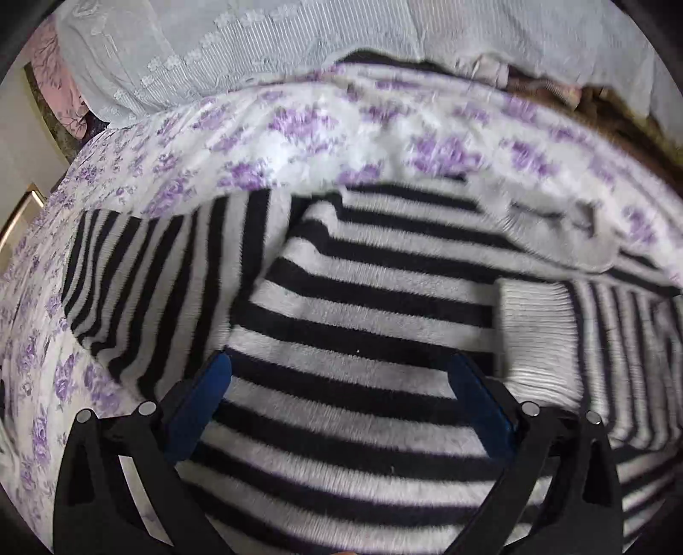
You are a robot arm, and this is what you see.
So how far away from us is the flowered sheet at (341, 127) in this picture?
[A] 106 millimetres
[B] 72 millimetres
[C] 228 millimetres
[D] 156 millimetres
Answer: [C] 228 millimetres
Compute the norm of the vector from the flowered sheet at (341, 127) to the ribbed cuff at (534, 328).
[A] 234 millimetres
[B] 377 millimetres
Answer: [A] 234 millimetres
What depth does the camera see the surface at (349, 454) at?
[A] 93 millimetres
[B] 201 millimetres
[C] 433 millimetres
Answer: [A] 93 millimetres
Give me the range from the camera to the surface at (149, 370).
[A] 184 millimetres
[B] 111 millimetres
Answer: [B] 111 millimetres
